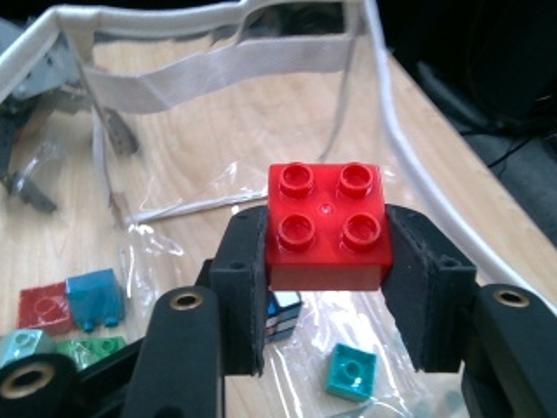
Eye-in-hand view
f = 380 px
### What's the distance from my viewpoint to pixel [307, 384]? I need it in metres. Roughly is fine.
0.28 m

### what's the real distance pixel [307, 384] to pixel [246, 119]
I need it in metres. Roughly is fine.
0.30 m

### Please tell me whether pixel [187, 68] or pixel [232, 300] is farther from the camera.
Pixel [187, 68]

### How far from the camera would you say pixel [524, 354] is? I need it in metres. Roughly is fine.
0.05 m

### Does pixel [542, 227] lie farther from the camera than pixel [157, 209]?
Yep

